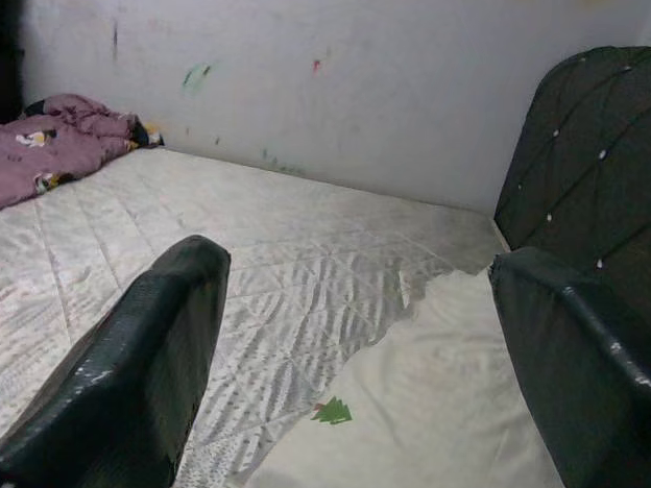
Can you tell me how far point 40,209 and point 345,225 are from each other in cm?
80.1

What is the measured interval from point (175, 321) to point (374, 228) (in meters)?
1.203

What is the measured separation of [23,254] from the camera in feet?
2.839

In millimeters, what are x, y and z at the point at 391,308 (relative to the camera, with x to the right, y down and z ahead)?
(140, 136, 897)

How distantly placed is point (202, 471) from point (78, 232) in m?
0.702

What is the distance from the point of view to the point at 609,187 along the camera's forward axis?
805mm

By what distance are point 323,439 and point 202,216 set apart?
32.54 inches

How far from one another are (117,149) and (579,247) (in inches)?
56.27

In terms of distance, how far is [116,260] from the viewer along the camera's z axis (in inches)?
35.35

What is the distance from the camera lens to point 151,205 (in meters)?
1.169

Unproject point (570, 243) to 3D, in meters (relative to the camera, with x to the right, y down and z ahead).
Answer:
(0.533, -0.001, 0.915)

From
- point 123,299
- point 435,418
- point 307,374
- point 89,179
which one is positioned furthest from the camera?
point 89,179

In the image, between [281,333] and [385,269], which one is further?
[385,269]

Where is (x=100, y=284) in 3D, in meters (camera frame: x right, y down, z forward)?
(-0.435, 0.077, 0.816)

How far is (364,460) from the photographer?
1.402 ft

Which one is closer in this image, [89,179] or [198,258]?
[198,258]

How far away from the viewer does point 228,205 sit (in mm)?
1242

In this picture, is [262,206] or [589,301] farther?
[262,206]

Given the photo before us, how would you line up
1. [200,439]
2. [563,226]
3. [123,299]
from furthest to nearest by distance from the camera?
[563,226], [200,439], [123,299]

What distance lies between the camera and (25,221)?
0.989 meters

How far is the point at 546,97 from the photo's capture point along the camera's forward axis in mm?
1222

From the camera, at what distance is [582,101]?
3.239 feet

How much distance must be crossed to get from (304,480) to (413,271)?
695 millimetres
